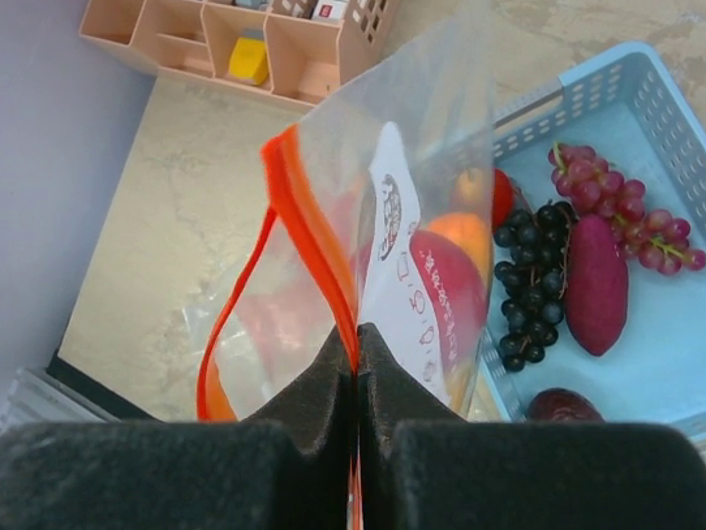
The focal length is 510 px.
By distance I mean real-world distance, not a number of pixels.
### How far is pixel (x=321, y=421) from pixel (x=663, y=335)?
They're about 431 mm apart.

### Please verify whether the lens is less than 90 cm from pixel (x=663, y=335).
yep

